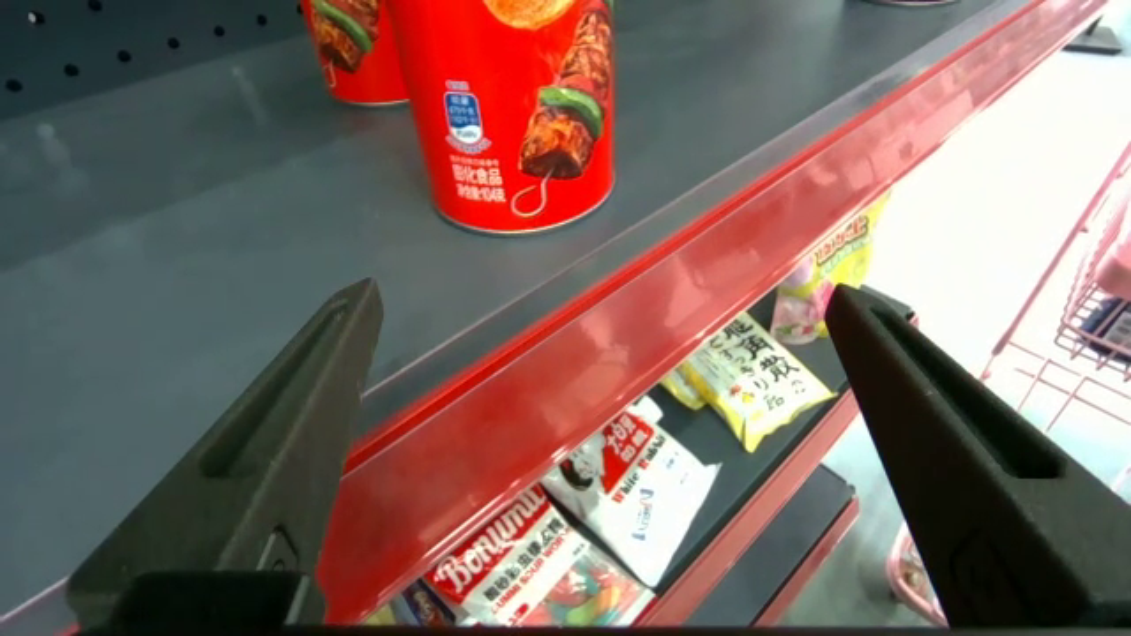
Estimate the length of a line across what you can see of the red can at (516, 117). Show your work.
Physical size ≈ 6.2 cm
Edges: (414, 117), (612, 117)
Size in pixels = 612 - 414 = 198 px
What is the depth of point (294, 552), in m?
0.09
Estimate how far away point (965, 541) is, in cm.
8.4
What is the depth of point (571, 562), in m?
0.50
